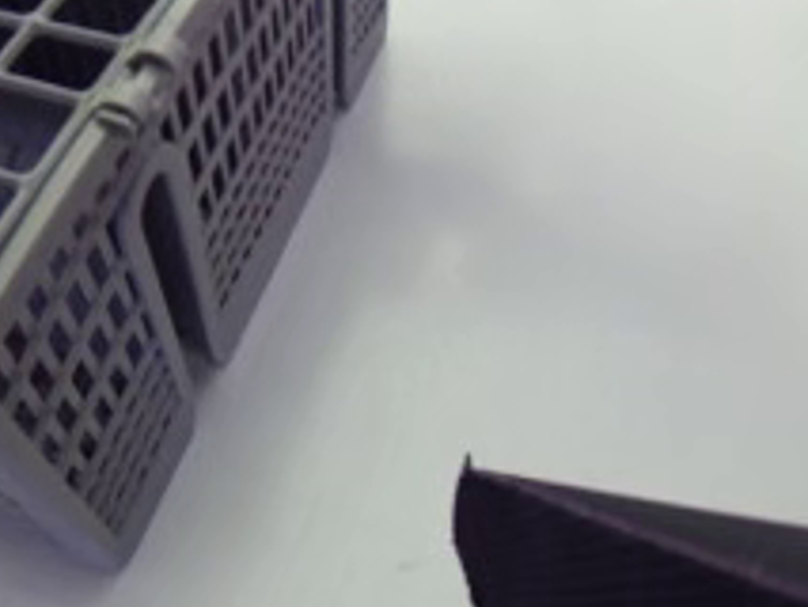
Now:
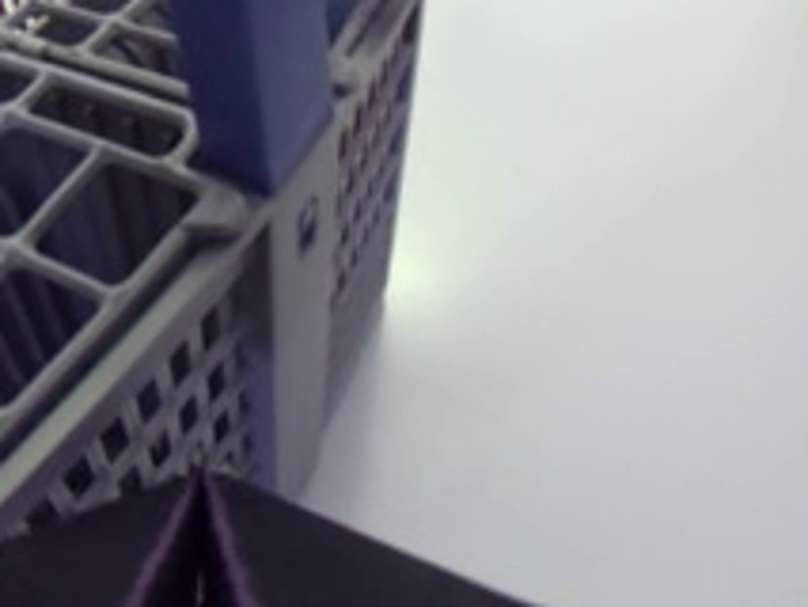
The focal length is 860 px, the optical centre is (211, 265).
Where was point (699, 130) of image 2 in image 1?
[708, 48]
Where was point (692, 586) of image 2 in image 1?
[626, 456]
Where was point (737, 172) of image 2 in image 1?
[739, 90]
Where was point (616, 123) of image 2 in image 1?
[625, 32]
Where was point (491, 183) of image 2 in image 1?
[494, 75]
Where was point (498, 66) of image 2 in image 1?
out of view
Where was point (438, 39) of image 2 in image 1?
out of view
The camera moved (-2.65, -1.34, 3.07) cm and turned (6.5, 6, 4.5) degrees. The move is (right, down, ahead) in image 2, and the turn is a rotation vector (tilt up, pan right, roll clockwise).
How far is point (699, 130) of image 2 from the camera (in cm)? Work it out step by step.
Same point in image 1: (708, 48)
Lens distortion: too large to triangulate
Depth by eye ≈ 27.6 cm
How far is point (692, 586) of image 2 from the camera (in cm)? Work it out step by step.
Same point in image 1: (626, 456)
Lens distortion: too large to triangulate
Depth by eye ≈ 17.9 cm
